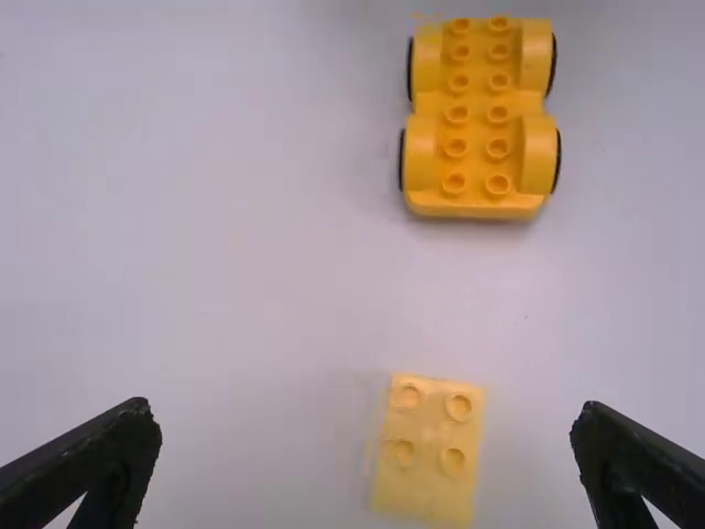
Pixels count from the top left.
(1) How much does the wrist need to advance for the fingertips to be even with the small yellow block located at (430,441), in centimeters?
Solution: 2.9 cm.
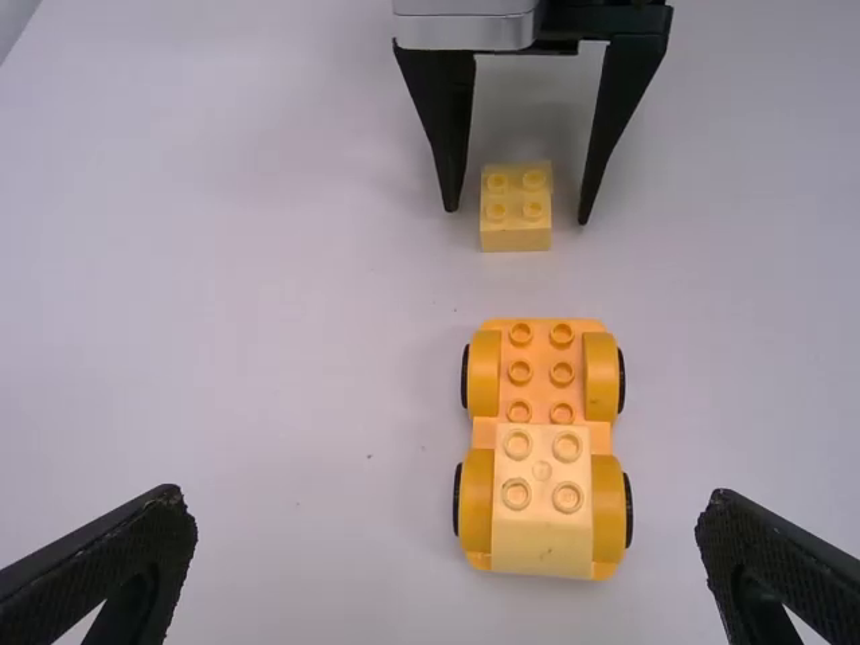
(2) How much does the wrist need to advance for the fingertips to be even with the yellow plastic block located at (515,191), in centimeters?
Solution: 17.4 cm.
